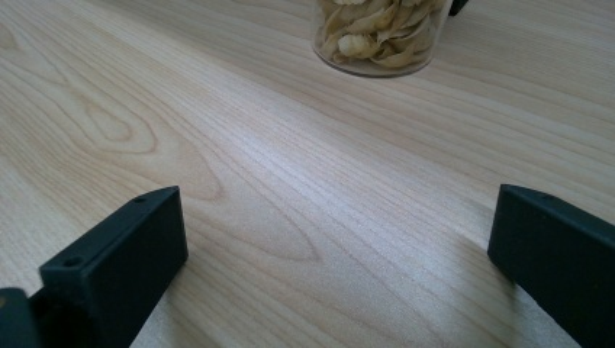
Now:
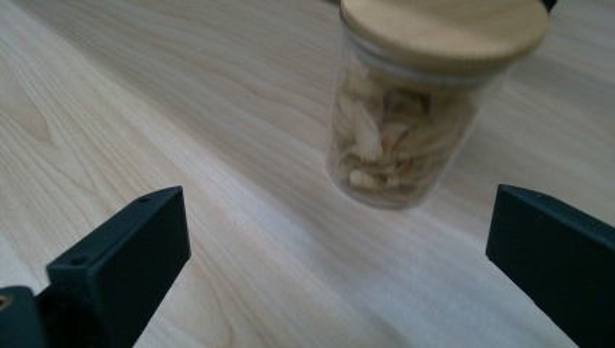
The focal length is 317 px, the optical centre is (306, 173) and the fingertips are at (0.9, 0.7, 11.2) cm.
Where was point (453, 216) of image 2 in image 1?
[450, 80]
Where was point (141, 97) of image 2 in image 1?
[114, 11]
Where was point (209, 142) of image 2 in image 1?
[189, 40]
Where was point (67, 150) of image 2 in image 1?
[35, 54]
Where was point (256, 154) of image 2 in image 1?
[239, 46]
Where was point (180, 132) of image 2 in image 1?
[158, 34]
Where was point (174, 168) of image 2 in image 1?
[153, 62]
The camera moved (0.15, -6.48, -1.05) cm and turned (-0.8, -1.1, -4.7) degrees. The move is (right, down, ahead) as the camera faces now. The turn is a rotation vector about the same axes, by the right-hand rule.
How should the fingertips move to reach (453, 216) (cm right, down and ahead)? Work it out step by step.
Match in image 1: (450, 80)
Lens distortion: small
With the camera's turn undone = (450, 80) rotated by (0.8, 1.1, 4.7) degrees = (465, 87)
Shift in y = 87 − 216 = -129 px
Pixels from centre = 87 − 173 = -86 px
Depth = (focal length × move down − pixels from centre × move ahead) / shift = (317 × (-6.48) − (-86) × (-1.05)) / (-129) = (-2054.16 − 90.3) / (-129) = -2144.46 / (-129) = 16.6 cm
Right of the camera = (x − centre x) × depth / focal length = (453 − 306) × 16.6 / 317 = 7.7 cm
Down from the camera = (y − centre y) × depth / focal length = (216 − 173) × 16.6 / 317 = 2.3 cm
From the fingertips = (right, down, depth) − fingertips = (7.7, 2.3, 16.6) − (0.9, 0.7, 11.2) = (6.8, 1.6, 5.4) cm
Between the fingers? no
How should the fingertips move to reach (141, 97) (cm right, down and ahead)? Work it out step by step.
Match in image 1: (114, 11)
Lens distortion: small
With the camera's turn undone = (114, 11) rotated by (0.8, 1.1, 4.7) degrees = (135, -8)
Shift in y = -8 − 97 = -105 px
Pixels from centre = -8 − 173 = -181 px
Depth = (focal length × move down − pixels from centre × move ahead) / shift = (317 × (-6.48) − (-181) × (-1.05)) / (-105) = (-2054.16 − 190.05) / (-105) = -2244.21 / (-105) = 21.4 cm
Right of the camera = (x − centre x) × depth / focal length = (141 − 306) × 21.4 / 317 = -11.1 cm
Down from the camera = (y − centre y) × depth / focal length = (97 − 173) × 21.4 / 317 = -5.1 cm
From the fingertips = (right, down, depth) − fingertips = (-11.1, -5.1, 21.4) − (0.9, 0.7, 11.2) = (-12.0, -5.8, 10.2) cm
Between the fingers? no
